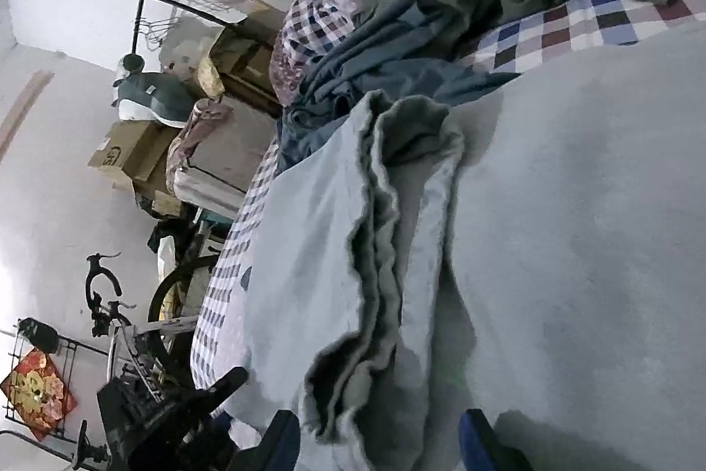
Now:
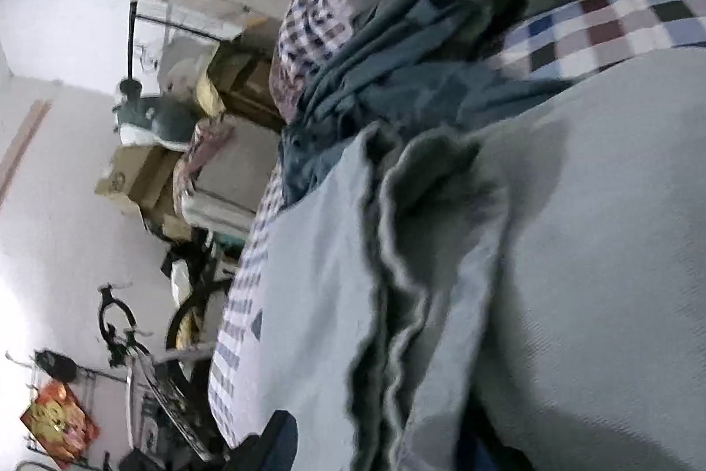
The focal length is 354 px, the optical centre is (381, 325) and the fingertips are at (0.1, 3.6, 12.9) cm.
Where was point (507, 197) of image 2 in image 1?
[463, 144]
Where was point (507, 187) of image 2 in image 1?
[463, 137]
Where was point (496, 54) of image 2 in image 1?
[470, 54]
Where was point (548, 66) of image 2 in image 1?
[507, 64]
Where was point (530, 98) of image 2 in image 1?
[488, 86]
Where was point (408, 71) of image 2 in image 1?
[396, 64]
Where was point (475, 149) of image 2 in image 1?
[444, 112]
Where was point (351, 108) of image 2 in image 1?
[346, 92]
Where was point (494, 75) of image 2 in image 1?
[465, 70]
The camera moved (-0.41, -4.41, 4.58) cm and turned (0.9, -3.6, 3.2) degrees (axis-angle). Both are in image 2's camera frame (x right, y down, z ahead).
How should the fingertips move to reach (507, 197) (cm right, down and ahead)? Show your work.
Same point in image 1: (463, 144)
Lens distortion: too large to triangulate
Estimated depth ≈ 13.0 cm
Right of the camera ≈ 5.1 cm
Down from the camera ≈ -5.2 cm
From the fingertips = (right, down, depth) − fingertips = (5.1, -5.2, 13.0) − (0.1, 3.6, 12.9) = (5.0, -8.8, 0.1) cm
If I closed now, would that point be between the fingertips? no
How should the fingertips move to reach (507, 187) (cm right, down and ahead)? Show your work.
Same point in image 1: (463, 137)
Lens distortion: too large to triangulate
Estimated depth ≈ 13.1 cm
Right of the camera ≈ 5.2 cm
Down from the camera ≈ -5.7 cm
From the fingertips = (right, down, depth) − fingertips = (5.2, -5.7, 13.1) − (0.1, 3.6, 12.9) = (5.1, -9.3, 0.2) cm
If I closed now, would that point be between the fingertips? no
